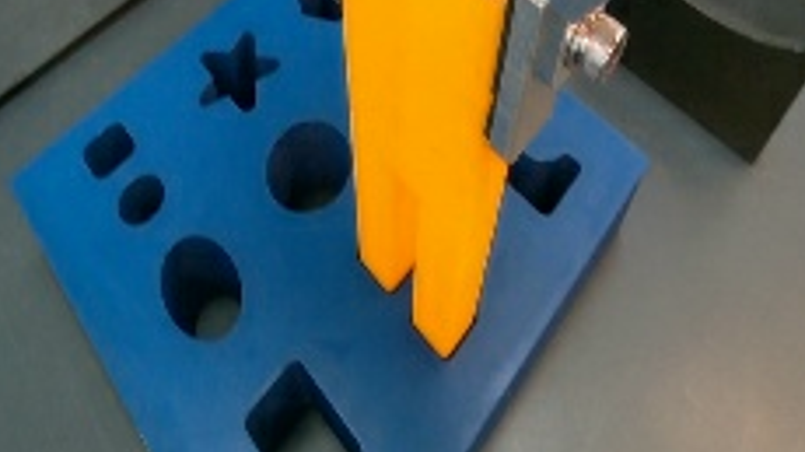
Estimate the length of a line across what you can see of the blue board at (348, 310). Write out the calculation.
Actual size ≈ 23.5 cm
Edges: (71, 134), (502, 409)
Apparent size = √((502 − 71)² + (409 − 134)²) = 511 px
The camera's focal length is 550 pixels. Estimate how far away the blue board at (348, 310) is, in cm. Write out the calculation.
Depth = focal length × actual size ÷ apparent size = 550 × 23.5 ÷ 511 = 25.3 cm
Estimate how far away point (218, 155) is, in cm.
27.4
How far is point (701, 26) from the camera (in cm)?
30.7
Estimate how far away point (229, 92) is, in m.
0.323
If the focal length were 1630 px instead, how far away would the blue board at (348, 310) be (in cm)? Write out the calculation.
Depth = focal length × actual size ÷ apparent size = 1630 × 23.5 ÷ 511 = 75.0 cm
